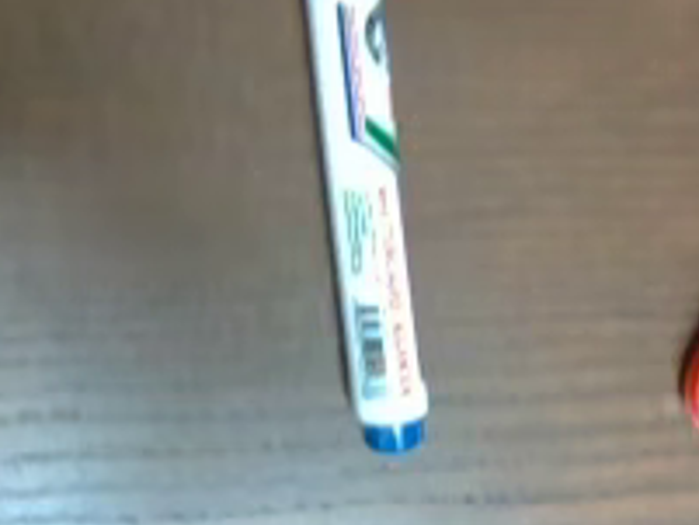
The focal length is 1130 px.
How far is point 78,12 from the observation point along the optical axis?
22.5cm

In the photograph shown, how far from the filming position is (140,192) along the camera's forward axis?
9.16 inches

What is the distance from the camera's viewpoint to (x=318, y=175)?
239 mm

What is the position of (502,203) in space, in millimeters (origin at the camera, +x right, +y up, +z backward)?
(34, 13, -248)

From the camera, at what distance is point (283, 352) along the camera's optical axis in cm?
24.3

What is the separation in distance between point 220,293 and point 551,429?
8.2cm

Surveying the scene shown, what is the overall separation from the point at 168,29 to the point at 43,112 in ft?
0.095

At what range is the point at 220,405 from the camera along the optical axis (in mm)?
242

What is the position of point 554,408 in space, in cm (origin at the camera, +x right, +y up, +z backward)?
(4.8, -3.4, -25.8)

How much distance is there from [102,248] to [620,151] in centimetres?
11.4

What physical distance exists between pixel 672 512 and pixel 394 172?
0.112m

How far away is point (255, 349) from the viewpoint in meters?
0.242

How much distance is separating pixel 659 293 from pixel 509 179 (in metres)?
0.046

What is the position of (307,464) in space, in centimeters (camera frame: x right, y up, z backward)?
(-0.8, -4.3, -24.8)

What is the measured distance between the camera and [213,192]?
0.772 feet

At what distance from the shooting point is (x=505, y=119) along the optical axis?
0.245m

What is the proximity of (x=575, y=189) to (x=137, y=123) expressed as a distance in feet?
0.313

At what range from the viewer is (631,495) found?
26.5 cm
